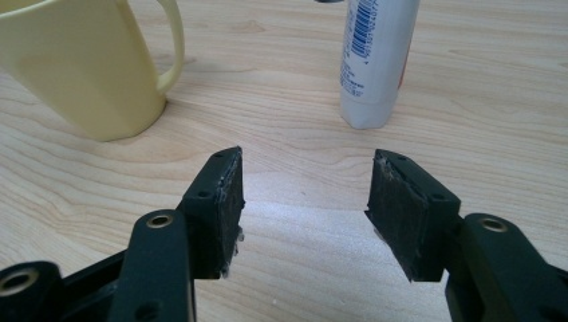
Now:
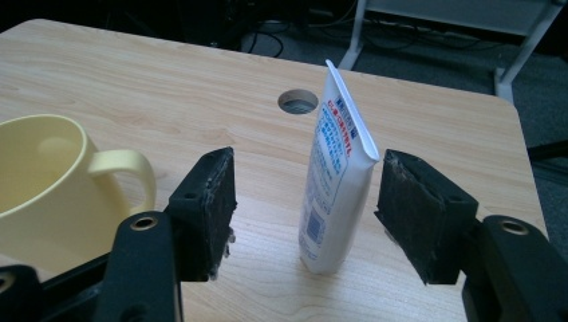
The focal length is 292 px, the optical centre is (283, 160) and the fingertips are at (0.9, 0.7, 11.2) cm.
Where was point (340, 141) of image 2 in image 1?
out of view
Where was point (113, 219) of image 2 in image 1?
[143, 82]
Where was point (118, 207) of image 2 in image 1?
[146, 67]
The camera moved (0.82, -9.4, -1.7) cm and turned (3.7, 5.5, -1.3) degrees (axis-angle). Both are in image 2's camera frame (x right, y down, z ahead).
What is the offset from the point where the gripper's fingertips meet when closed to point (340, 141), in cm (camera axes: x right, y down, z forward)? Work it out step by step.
Match in image 1: out of view, so can't triangulate
Depth ≈ 12.5 cm
Right of the camera = (x - centre x) · depth / focal length = (340 - 283) · 12.5 / 292 = 2.4 cm
Down from the camera = (y - centre y) · depth / focal length = (141 - 160) · 12.5 / 292 = -0.8 cm
Offset = (right, down, depth) - fingertips = (2.4, -0.8, 12.5) - (0.9, 0.7, 11.2) = (1.5, -1.5, 1.3) cm
Would the fingertips close on that exact spot? no
